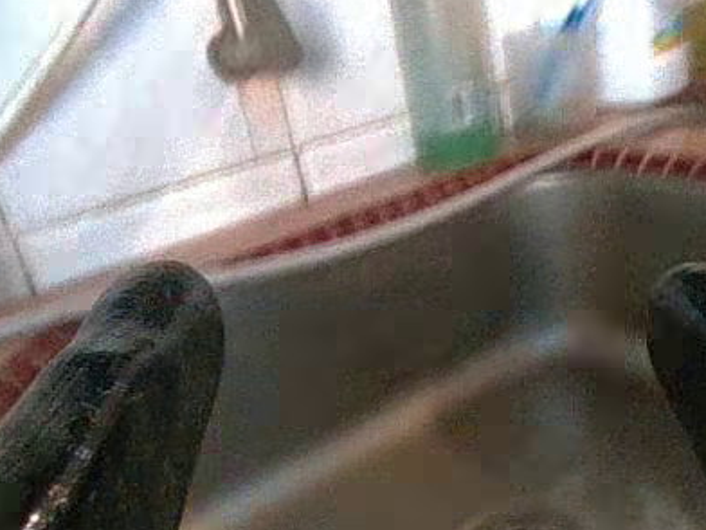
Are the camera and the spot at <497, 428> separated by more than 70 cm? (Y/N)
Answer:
N
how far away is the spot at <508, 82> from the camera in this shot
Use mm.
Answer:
It's 566 mm away.
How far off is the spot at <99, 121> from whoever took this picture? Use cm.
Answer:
It's about 44.2 cm away.
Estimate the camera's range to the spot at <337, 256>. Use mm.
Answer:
Estimated at 433 mm.
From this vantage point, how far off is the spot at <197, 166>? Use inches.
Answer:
It's 18.8 in away.
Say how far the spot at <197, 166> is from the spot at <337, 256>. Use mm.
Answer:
It's about 116 mm.
